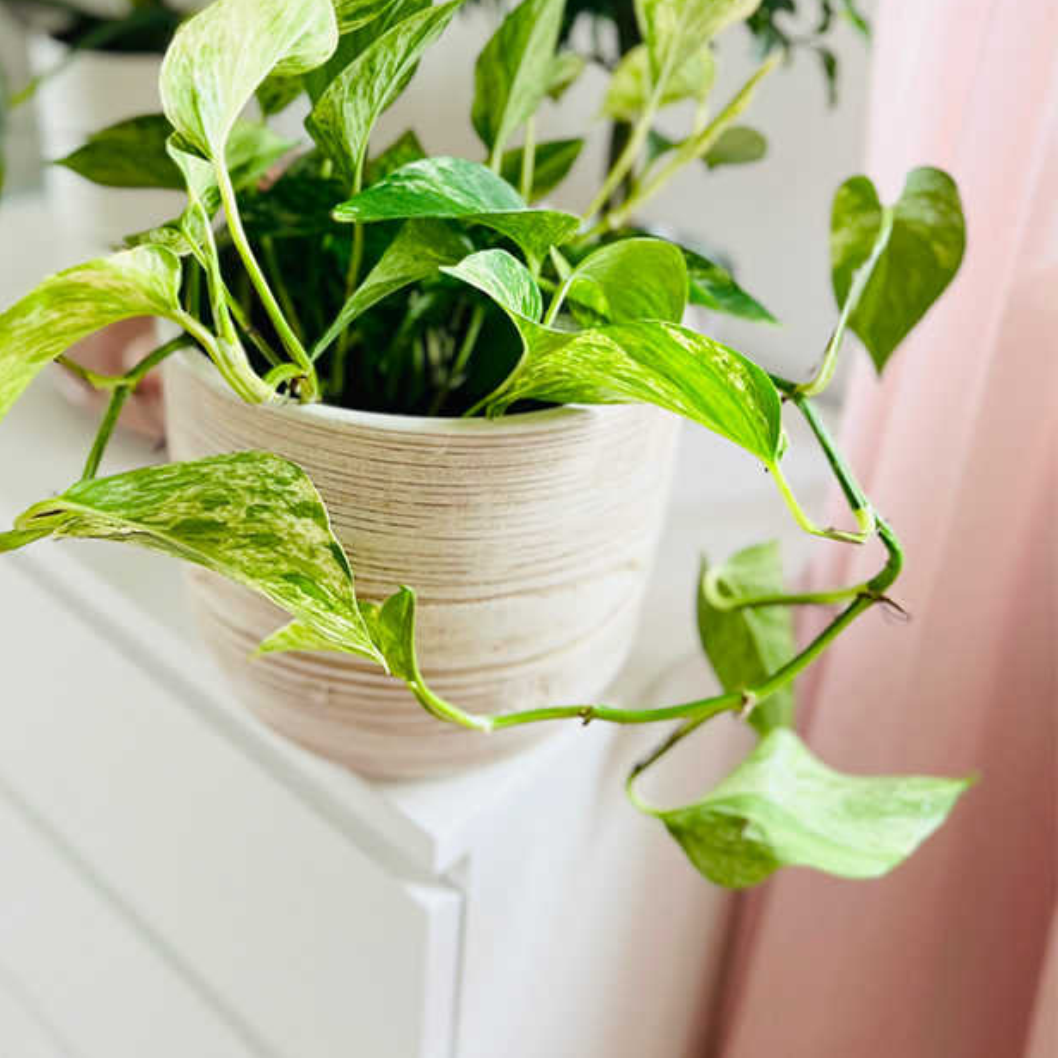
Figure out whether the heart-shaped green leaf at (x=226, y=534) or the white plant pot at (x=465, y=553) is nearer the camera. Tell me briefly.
The heart-shaped green leaf.
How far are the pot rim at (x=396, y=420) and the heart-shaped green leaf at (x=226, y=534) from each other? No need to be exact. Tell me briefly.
117mm
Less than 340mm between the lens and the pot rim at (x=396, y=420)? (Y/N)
N
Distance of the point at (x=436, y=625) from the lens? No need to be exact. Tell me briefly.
Depth: 632mm.
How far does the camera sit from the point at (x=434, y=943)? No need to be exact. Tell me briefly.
The point at (x=434, y=943) sits about 737mm away.
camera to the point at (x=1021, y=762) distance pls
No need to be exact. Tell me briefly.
Roughly 847mm from the viewpoint.
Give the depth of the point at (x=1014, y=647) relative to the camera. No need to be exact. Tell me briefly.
Roughly 836mm.
